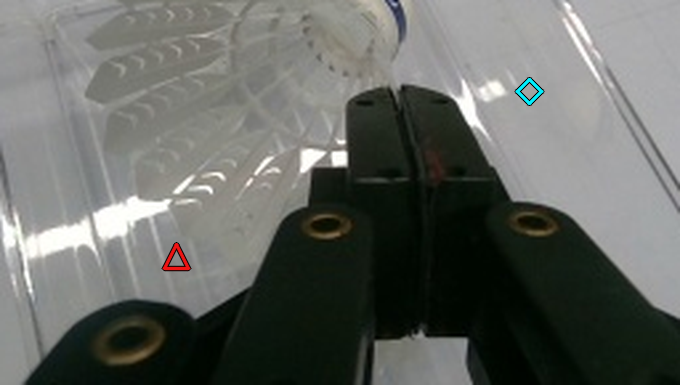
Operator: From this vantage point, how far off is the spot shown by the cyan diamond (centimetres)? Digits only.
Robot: 23.9
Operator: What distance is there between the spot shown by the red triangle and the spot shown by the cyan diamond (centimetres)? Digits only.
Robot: 15.5
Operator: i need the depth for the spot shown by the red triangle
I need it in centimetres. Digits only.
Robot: 20.5
